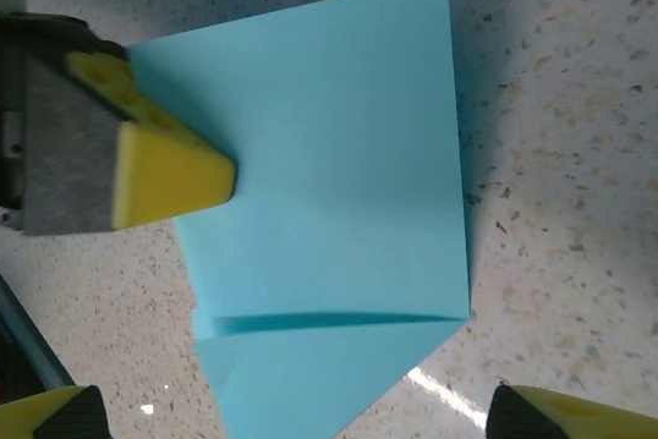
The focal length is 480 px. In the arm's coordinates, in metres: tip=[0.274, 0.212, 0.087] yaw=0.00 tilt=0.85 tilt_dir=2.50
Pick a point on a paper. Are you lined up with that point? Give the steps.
Paper: pixel (325, 168)
Where the gripper would land if lowered vertically: (464, 341)
Offset right in the image ≈ -0.031 m
Offset up in the image ≈ 0.055 m
Image right, in the arm's axes = (cos(yaw), sin(yaw)) = (cos(0.00), sin(0.00)) = (1.000, 0.000)
Image up, in the arm's axes = (-sin(yaw), cos(yaw)) = (0.000, 1.000)
Move = offset right × image right + offset up × image up = -0.031 × (1.000, 0.000) + 0.055 × (0.000, 1.000) = (-0.031, 0.055) m
New position = tip + move = (0.274, 0.212) + (-0.031, 0.055) = (0.243, 0.267) m
Length of the move = √((-0.031)² + 0.055²) = 0.063 m
Lined up (within 0.02 m)? 0.063 ≥ 0.02, so no
